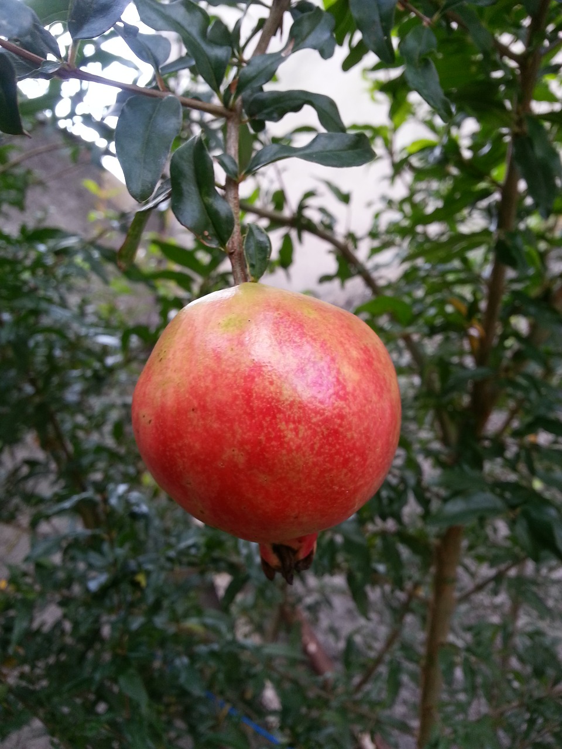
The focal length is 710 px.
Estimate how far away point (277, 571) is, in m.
0.249
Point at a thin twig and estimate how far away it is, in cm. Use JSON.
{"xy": [387, 641], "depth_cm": 63.5}
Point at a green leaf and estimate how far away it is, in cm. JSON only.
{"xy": [319, 150], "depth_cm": 23.9}
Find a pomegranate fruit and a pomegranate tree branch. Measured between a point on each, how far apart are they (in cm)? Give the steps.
Pomegranate fruit: pixel (269, 418), depth ≈ 19.7 cm
Pomegranate tree branch: pixel (480, 393), depth ≈ 48.0 cm
Gap across the image ≈ 13.7 cm
Depth gap = 48.0 − 19.7 = 28.3 cm
Total distance = √(gap across the image² + depth gap²) = √(13.7² + 28.3²) = 31.4 cm
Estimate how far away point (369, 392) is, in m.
0.211
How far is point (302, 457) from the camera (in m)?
0.198
